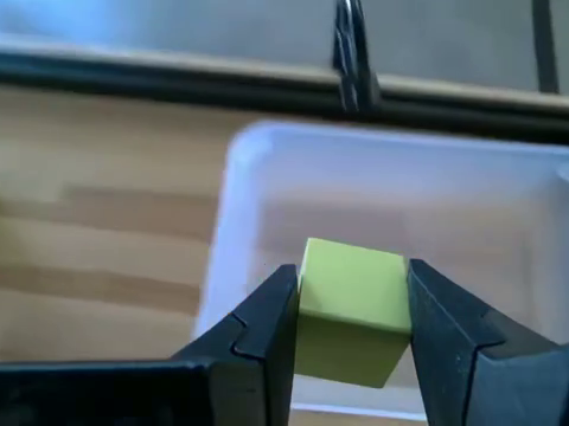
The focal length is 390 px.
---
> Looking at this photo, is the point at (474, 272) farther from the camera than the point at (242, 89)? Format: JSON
{"estimate": false}
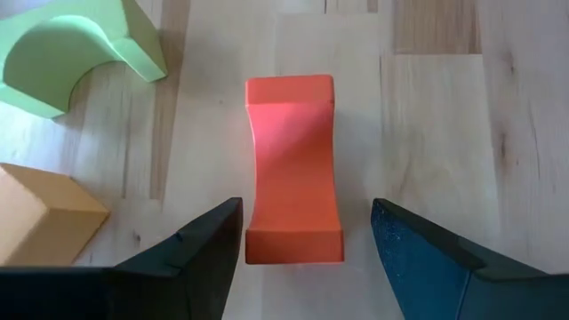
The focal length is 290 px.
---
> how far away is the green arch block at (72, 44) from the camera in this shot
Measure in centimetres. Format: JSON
{"estimate_cm": 11.9}
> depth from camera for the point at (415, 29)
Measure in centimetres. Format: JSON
{"estimate_cm": 12.7}
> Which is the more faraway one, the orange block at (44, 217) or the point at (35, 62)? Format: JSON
{"estimate": "point at (35, 62)"}
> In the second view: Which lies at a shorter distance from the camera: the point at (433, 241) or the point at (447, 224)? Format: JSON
{"estimate": "point at (433, 241)"}
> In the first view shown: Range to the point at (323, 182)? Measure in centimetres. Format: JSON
{"estimate_cm": 25.2}
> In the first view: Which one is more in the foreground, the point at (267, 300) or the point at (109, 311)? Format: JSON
{"estimate": "point at (267, 300)"}
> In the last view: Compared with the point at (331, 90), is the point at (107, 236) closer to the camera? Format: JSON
{"estimate": false}
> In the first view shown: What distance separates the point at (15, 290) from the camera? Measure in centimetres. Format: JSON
{"estimate_cm": 24.1}
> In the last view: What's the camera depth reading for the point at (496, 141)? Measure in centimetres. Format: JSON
{"estimate_cm": 11.4}
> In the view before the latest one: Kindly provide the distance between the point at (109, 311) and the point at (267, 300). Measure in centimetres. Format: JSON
{"estimate_cm": 18.6}
